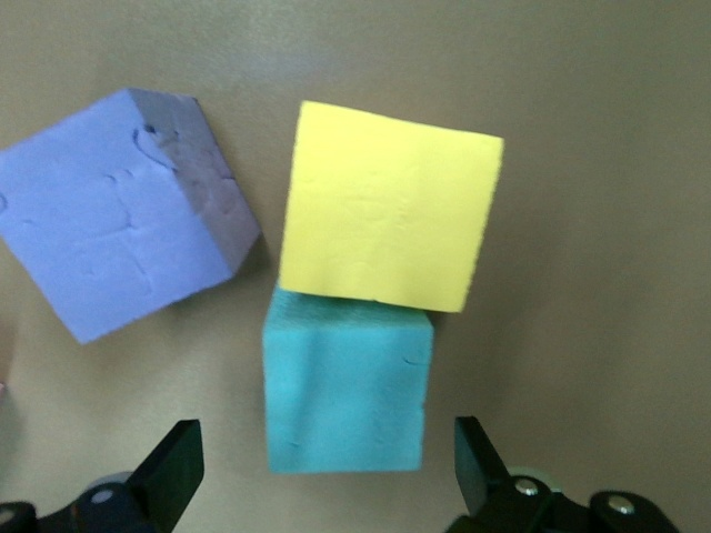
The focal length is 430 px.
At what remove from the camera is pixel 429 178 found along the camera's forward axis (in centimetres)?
13.2

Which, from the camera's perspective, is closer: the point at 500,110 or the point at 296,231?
the point at 296,231

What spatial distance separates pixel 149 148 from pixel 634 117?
7.57 inches

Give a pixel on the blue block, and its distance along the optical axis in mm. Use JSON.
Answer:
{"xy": [347, 383], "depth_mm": 145}

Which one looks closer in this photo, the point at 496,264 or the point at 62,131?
the point at 62,131

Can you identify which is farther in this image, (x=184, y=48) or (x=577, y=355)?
(x=577, y=355)

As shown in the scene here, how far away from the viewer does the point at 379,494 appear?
9.52 inches

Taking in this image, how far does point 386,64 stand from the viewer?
173 mm

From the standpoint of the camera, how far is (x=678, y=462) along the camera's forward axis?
24.6 centimetres

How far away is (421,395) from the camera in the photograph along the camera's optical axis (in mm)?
147

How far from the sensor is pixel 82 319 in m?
0.139

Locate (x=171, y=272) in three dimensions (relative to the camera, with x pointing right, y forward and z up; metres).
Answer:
(-0.059, 0.135, -0.001)

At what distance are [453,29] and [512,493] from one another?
0.164 meters

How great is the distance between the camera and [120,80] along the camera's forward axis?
170mm

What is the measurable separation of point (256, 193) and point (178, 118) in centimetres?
4.8

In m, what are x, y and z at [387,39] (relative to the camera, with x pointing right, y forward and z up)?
(0.012, 0.170, 0.091)

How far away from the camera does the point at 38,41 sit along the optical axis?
0.541 feet

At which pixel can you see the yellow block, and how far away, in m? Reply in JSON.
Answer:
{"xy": [389, 205], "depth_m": 0.133}

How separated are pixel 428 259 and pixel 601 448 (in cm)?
18.4
